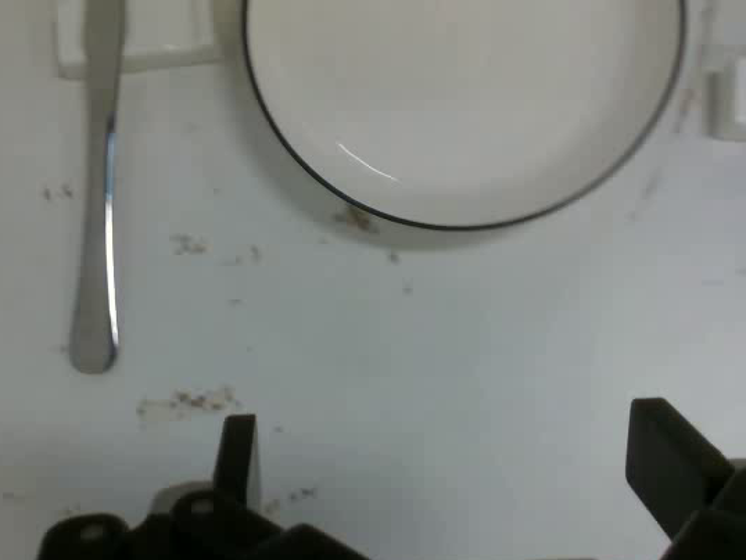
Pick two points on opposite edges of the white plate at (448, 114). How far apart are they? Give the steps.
True span: about 16.5 cm
Edges: (266, 114), (657, 114)
Span in pixels = 657 - 266 = 391 px
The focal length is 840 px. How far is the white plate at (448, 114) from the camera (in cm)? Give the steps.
Distance from the camera = focal length * true span / span in pixels = 840 * 16.5 / 391 = 35.4 cm
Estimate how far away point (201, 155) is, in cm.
38.4
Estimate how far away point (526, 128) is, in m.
0.370
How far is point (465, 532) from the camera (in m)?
0.354
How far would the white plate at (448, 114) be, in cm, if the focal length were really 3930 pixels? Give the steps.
Distance from the camera = focal length * true span / span in pixels = 3930 * 16.5 / 391 = 165.8 cm
